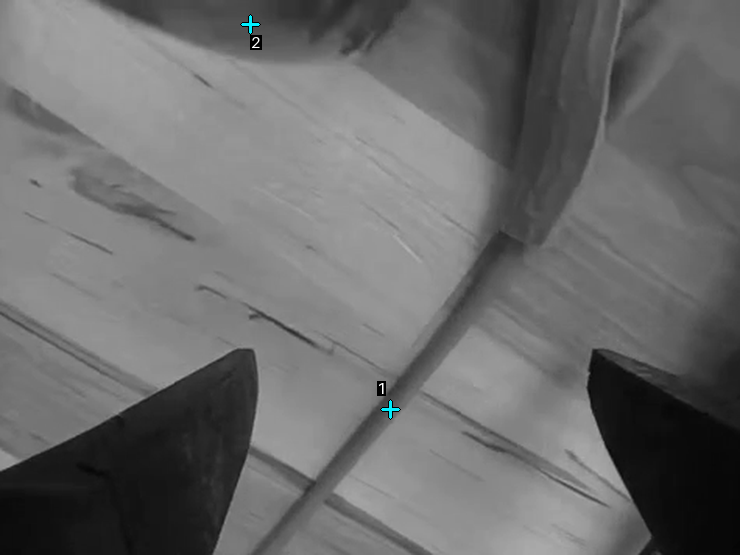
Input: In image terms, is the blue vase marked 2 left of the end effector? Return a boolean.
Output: True
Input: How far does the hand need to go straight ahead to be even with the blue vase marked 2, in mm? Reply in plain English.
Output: About 16mm.
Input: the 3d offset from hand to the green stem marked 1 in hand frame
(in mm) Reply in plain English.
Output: Approximately 9mm left, 14mm down and 5mm forward.
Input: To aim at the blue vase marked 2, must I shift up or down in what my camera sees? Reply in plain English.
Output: Needs to go up.
